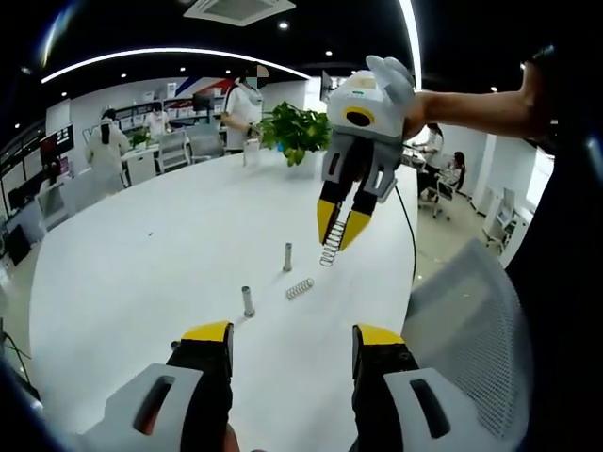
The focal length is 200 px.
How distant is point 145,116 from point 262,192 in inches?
216.85

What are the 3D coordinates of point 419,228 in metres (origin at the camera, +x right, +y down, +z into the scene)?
(1.601, -0.086, 2.244)

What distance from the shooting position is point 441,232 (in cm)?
220.8

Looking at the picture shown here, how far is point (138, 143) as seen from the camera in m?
2.285

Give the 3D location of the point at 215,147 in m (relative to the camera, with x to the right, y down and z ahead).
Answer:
(-0.951, -1.023, 2.029)

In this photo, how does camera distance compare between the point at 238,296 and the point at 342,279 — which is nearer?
the point at 238,296

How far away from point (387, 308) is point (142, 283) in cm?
45.0

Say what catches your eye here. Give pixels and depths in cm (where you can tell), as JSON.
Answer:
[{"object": "mesh chair", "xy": [471, 320]}, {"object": "loose spring", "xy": [299, 288], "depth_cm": 32.7}]

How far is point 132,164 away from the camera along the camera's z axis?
189.4 cm

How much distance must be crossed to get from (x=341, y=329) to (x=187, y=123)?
6182 mm

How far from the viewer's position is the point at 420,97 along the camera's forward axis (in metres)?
0.176

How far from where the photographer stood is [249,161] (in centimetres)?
95.6

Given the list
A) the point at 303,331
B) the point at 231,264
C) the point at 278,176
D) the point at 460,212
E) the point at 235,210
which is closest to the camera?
the point at 303,331

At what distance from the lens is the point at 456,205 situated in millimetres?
3252

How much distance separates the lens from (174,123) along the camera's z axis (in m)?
4.141

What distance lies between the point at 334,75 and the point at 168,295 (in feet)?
22.269

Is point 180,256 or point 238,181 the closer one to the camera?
point 180,256

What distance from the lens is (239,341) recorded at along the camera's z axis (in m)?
0.237
